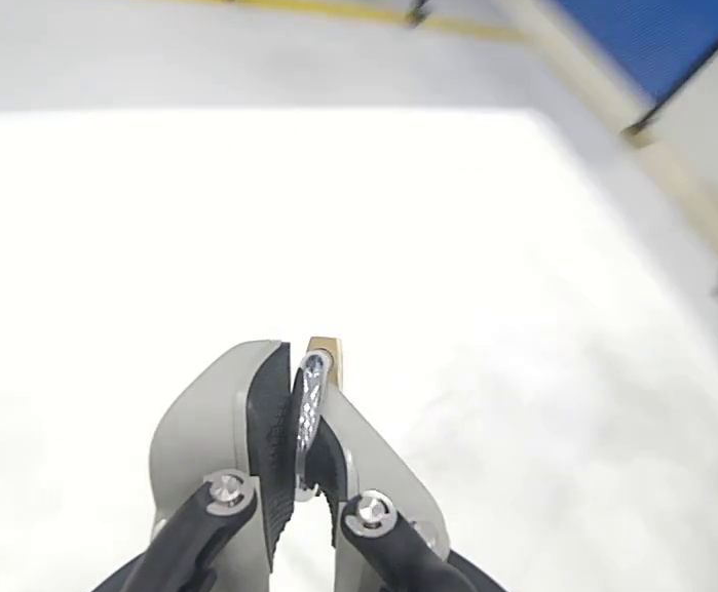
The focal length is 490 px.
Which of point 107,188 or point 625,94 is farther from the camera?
point 625,94

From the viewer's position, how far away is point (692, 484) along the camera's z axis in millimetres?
466

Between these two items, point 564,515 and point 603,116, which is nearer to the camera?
point 564,515

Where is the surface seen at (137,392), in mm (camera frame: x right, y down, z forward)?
(-130, 55, 274)

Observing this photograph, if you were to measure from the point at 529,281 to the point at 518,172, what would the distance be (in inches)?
6.66

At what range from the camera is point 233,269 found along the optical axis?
1.174ft

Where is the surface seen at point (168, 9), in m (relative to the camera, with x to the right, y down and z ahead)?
(-0.673, -1.008, 1.845)

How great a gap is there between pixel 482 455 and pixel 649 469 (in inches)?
7.72

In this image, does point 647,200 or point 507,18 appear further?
point 507,18

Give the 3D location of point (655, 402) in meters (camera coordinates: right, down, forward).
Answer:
(0.300, 0.107, 0.507)

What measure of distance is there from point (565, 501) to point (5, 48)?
5.829 feet

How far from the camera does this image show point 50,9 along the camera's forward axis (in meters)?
1.581

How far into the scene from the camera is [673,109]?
277.7cm

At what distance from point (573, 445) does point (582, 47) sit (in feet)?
10.522

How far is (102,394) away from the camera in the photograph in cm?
26.4

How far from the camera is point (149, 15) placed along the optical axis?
177.4 cm

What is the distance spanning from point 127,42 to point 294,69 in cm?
59.0

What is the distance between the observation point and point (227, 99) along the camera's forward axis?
1.694 meters

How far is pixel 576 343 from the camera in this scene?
0.494 metres

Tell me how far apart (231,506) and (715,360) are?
70.8 cm

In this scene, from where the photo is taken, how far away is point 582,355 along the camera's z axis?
488 mm

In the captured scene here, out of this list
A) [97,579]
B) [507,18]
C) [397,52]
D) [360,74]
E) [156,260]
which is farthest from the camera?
[507,18]

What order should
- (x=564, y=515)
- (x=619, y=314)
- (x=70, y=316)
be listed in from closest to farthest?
1. (x=70, y=316)
2. (x=564, y=515)
3. (x=619, y=314)
